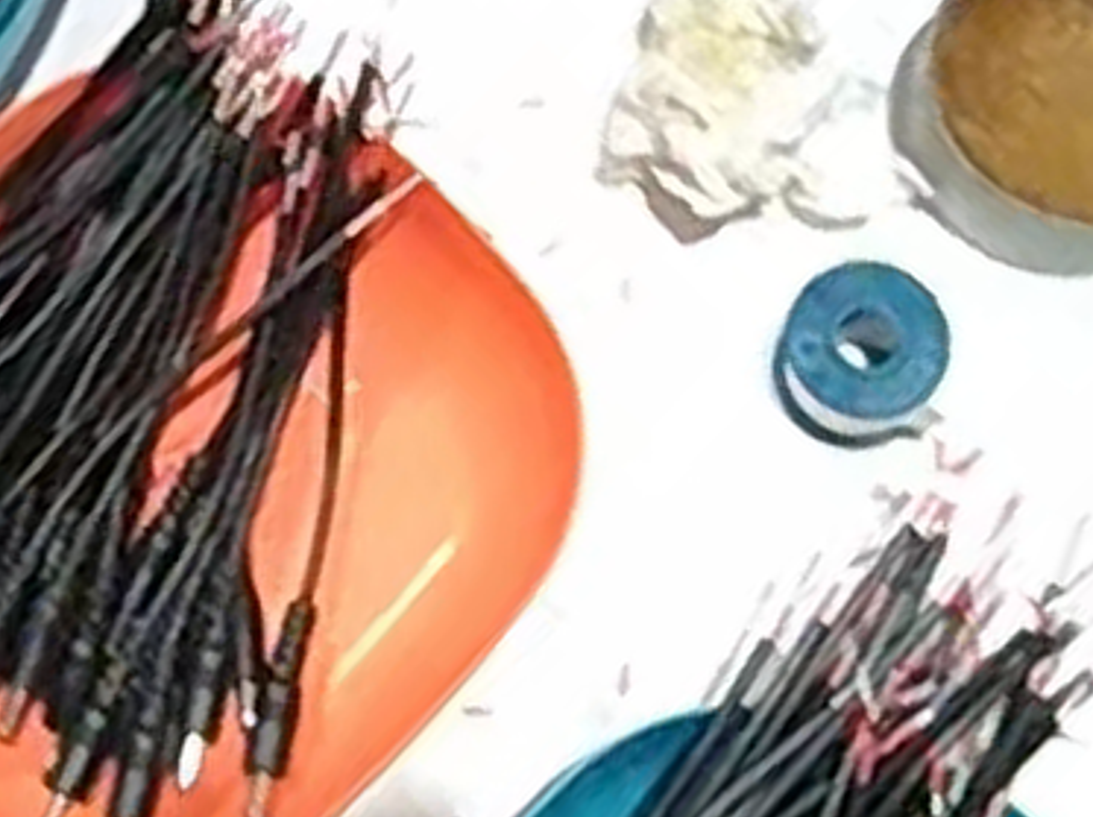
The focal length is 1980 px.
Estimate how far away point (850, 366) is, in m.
0.367
